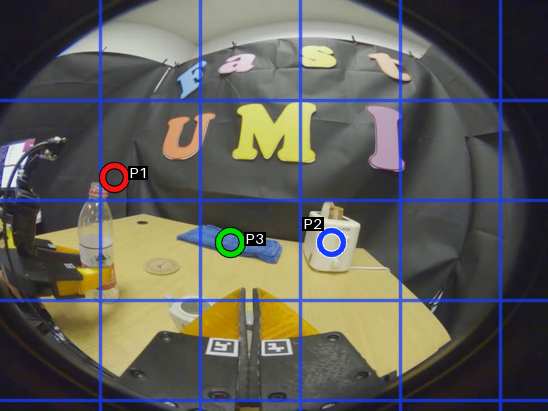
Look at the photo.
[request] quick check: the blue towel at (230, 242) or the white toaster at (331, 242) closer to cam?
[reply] The white toaster
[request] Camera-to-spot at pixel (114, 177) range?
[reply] 0.770 m
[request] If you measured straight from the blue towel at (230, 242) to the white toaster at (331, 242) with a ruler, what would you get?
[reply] 0.323 m
